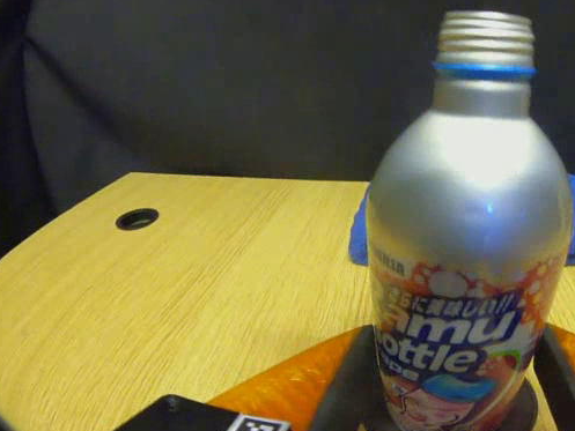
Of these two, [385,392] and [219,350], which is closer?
[385,392]

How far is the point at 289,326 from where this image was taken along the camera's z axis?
22.4 centimetres

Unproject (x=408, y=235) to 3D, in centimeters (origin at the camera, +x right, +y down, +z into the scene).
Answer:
(2.8, 0.5, 8.2)

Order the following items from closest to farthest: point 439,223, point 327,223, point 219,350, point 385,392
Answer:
point 439,223, point 385,392, point 219,350, point 327,223

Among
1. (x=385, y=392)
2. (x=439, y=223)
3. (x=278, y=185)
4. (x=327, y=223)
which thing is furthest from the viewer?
(x=278, y=185)

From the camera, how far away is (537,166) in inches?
2.65

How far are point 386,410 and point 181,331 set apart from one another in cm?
14.1

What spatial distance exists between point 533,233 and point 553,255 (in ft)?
0.04

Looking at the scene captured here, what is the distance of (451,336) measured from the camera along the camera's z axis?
8.7cm

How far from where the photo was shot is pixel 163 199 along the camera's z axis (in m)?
0.43

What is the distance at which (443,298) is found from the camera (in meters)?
0.08

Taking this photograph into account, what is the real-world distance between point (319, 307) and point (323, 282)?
0.094 feet

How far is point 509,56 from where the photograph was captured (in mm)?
64

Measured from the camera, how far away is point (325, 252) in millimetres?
296

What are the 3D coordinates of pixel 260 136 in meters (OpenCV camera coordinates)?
(-0.034, -0.098, 0.418)

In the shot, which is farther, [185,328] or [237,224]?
[237,224]

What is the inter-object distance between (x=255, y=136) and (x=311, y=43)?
0.14 m

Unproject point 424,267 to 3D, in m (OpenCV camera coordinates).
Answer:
(0.031, 0.014, 0.082)

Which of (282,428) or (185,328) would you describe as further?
(185,328)

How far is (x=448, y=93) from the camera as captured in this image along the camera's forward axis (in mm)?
76

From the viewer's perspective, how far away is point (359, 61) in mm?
330

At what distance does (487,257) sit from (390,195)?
1.12 inches

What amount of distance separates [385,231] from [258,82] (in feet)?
1.12
